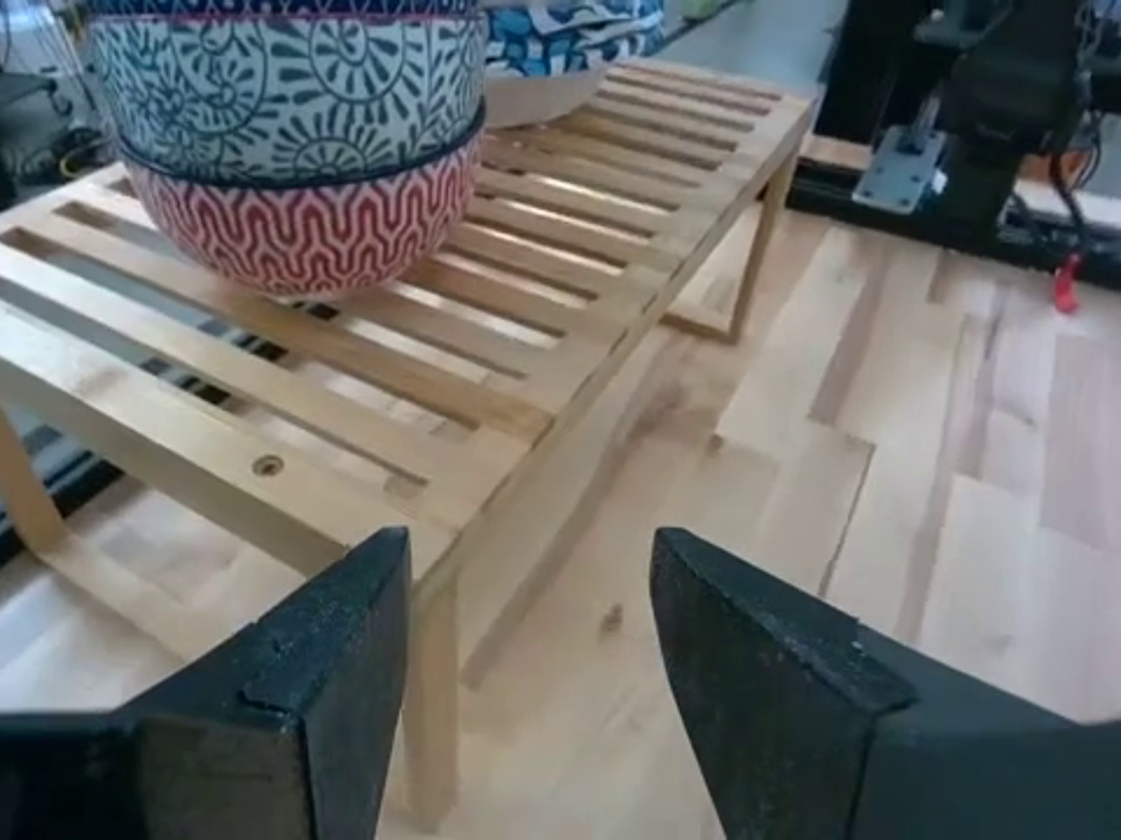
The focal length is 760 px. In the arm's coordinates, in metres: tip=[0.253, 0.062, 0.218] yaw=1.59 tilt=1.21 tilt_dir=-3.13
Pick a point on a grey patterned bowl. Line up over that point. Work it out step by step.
Grey patterned bowl: pixel (258, 101)
Where the gripper would land: below the picture
Error right in the picture ≈ -0.064 m
Error up in the picture ≈ 0.128 m
Picture right, in the arm's axes = (cos(yaw), sin(yaw)) = (cos(1.59), sin(1.59)) = (-0.019, 1.000)
Picture up, in the arm's axes = (-sin(yaw), cos(yaw)) = (-1.000, -0.019)
Move = error right · picture right + error up · picture up = -0.064 · (-0.019, 1.000) + 0.128 · (-1.000, -0.019) = (-0.127, -0.066) m
Target = tip + move = (0.253, 0.062) + (-0.127, -0.066) = (0.126, -0.004) m
Distance to move = √((-0.127)² + (-0.066)²) = 0.143 m
Lined up before the move (within 0.02 m)? 0.143 ≥ 0.02, so no
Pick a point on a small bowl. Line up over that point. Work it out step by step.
Small bowl: pixel (309, 241)
Where the gripper would land: below the picture
Error right in the picture ≈ -0.055 m
Error up in the picture ≈ 0.133 m
Picture right, in the arm's axes = (cos(yaw), sin(yaw)) = (cos(1.59), sin(1.59)) = (-0.019, 1.000)
Picture up, in the arm's axes = (-sin(yaw), cos(yaw)) = (-1.000, -0.019)
Move = error right · picture right + error up · picture up = -0.055 · (-0.019, 1.000) + 0.133 · (-1.000, -0.019) = (-0.132, -0.058) m
Target = tip + move = (0.253, 0.062) + (-0.132, -0.058) = (0.121, 0.004) m
Distance to move = √((-0.132)² + (-0.058)²) = 0.144 m
Lined up before the move (within 0.02 m)? 0.144 ≥ 0.02, so no
